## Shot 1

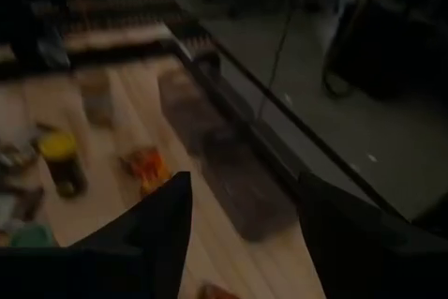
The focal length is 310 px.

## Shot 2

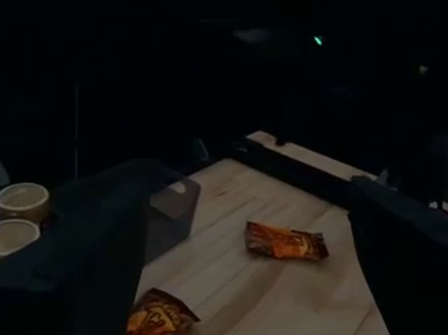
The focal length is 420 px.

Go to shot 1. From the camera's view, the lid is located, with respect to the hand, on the left.
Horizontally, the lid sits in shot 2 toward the left.
